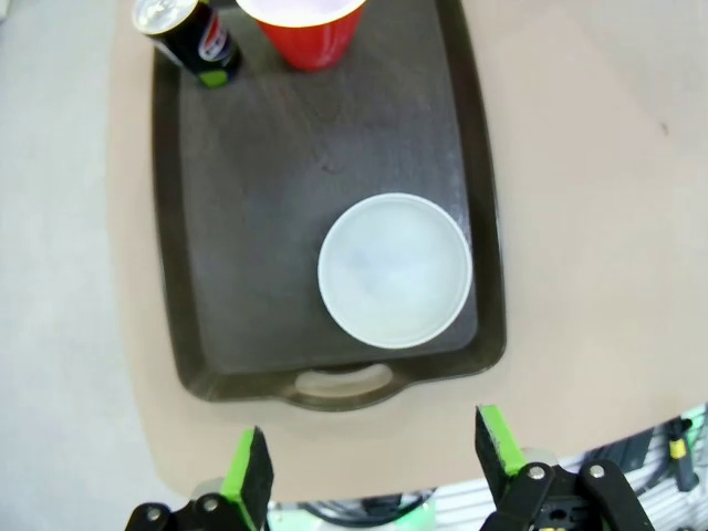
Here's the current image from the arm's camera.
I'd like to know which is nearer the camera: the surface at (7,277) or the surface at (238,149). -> the surface at (238,149)
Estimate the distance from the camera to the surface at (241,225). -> approx. 0.337 m
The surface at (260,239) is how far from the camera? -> approx. 0.338 m
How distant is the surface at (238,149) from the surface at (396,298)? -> approx. 0.187 m
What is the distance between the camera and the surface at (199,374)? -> approx. 0.337 m
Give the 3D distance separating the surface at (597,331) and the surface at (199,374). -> approx. 0.390 m
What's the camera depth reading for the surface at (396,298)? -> approx. 0.328 m
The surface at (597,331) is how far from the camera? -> approx. 0.355 m
